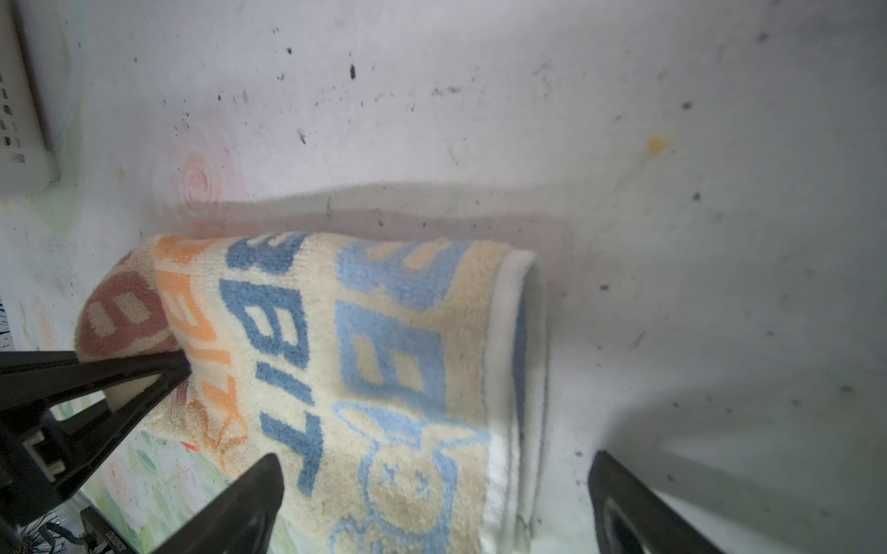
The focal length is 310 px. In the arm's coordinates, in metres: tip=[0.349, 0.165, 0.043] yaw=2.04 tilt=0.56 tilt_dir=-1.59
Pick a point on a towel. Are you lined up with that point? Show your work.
Towel: at (365, 352)
Spot straight below the gripper: (445, 451)
Offset right in the picture: about -0.028 m
Offset up in the picture: about 0.029 m
Picture right, in the arm's axes = (cos(yaw), sin(yaw)) = (cos(2.04), sin(2.04)) = (-0.452, 0.892)
Picture up, in the arm's axes = (-sin(yaw), cos(yaw)) = (-0.892, -0.452)
Move = offset right * picture right + offset up * picture up = -0.028 * (-0.452, 0.892) + 0.029 * (-0.892, -0.452) = (-0.013, -0.038) m
Target = tip + move = (0.349, 0.165) + (-0.013, -0.038) = (0.336, 0.127) m
Distance to move = sqrt((-0.013)^2 + (-0.038)^2) = 0.040 m
Lined up (within 0.02 m)? 0.040 >= 0.02, so no
